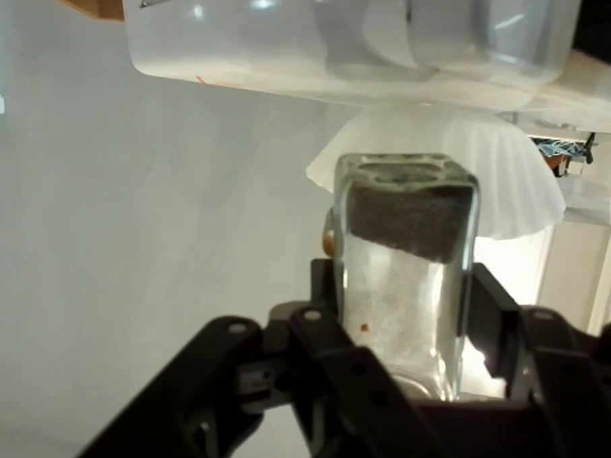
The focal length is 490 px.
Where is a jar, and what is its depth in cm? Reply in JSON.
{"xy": [409, 274], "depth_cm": 14.6}
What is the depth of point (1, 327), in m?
2.143
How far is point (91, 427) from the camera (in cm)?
218.6
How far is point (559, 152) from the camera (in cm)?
293.3
